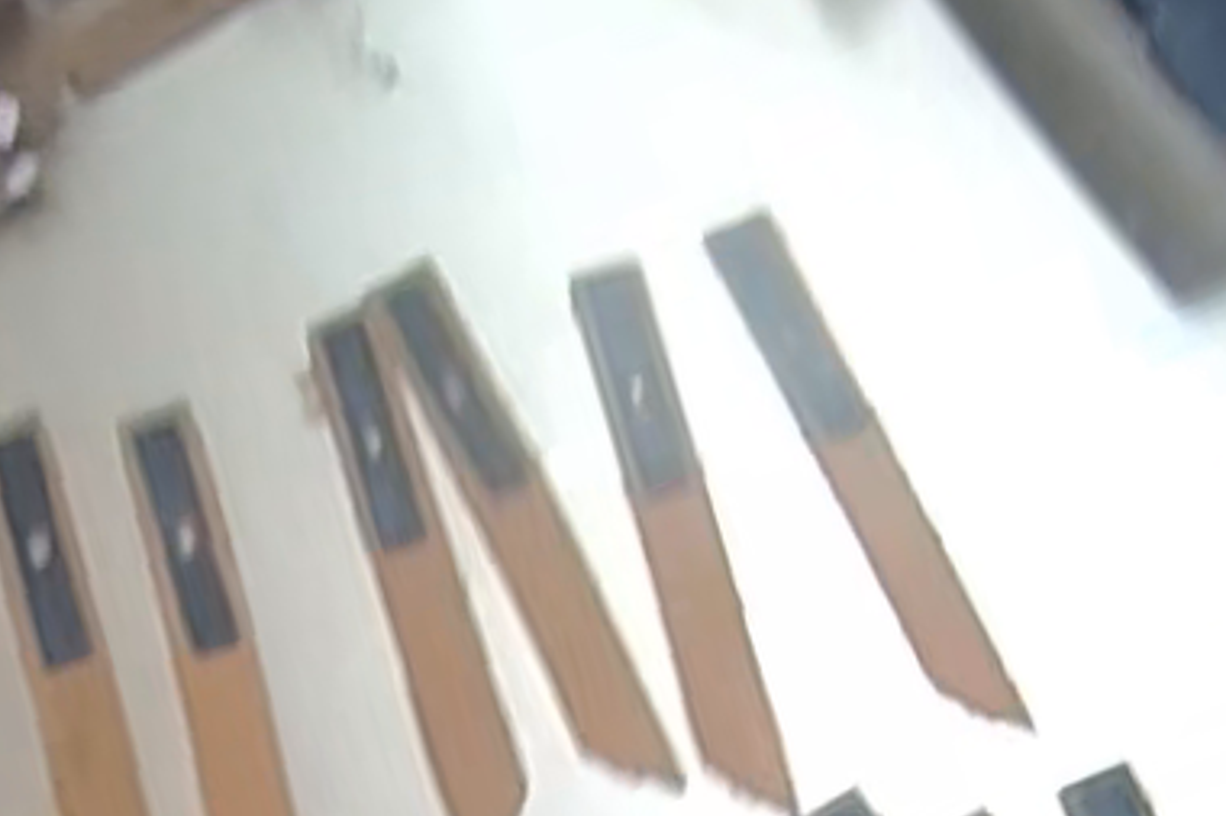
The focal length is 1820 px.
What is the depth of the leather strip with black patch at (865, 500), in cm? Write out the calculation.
Endpoints: (733, 220), (991, 720)
True span ≈ 11.8 cm
Apparent span = √((991 − 733)² + (720 − 220)²) = 563 px
Depth = focal length × true span / apparent span = 1820 × 11.8 / 563 = 38.1 cm
